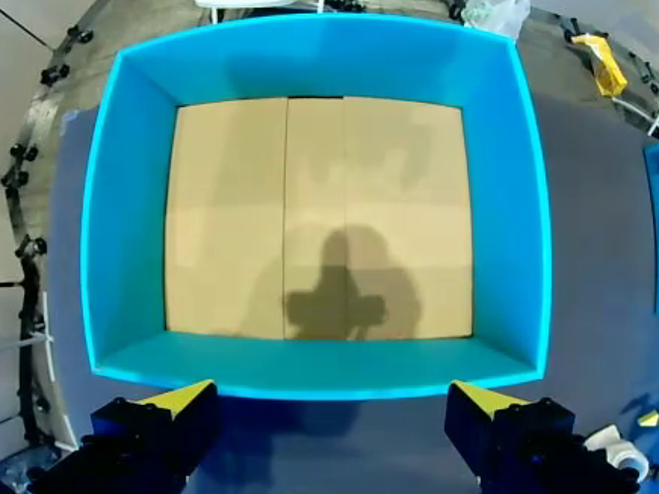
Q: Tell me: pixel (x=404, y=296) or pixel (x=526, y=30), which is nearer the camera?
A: pixel (x=404, y=296)
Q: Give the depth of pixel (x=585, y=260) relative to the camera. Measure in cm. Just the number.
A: 34.1
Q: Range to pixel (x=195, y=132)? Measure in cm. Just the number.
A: 35.0
